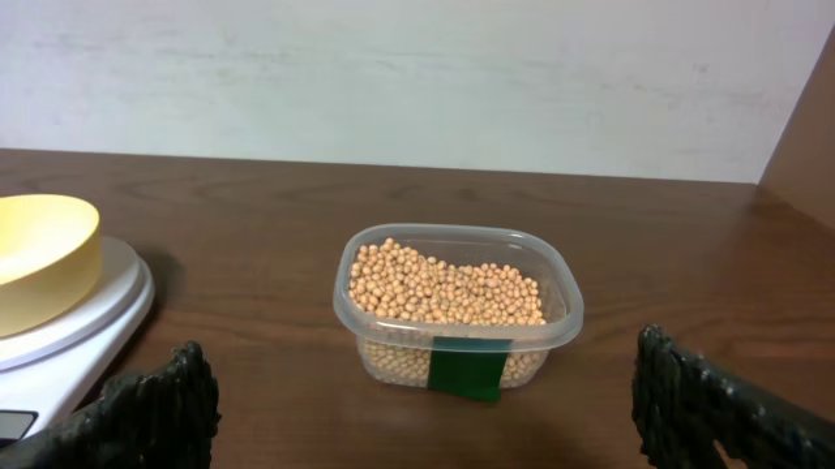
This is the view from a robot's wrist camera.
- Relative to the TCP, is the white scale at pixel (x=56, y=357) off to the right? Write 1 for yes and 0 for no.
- 0
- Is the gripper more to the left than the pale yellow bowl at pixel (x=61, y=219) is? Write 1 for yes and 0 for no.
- 0
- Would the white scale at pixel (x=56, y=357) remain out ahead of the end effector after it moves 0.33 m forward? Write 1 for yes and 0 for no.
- 0
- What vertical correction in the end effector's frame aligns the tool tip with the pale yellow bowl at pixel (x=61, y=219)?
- Shift 0.05 m down.
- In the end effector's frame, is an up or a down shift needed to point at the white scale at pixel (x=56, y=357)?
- You'd move down.
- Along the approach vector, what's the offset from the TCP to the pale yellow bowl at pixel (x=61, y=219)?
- 0.21 m or so.
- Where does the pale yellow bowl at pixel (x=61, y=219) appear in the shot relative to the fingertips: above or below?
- The pale yellow bowl at pixel (x=61, y=219) appears above the fingertips in the shot.
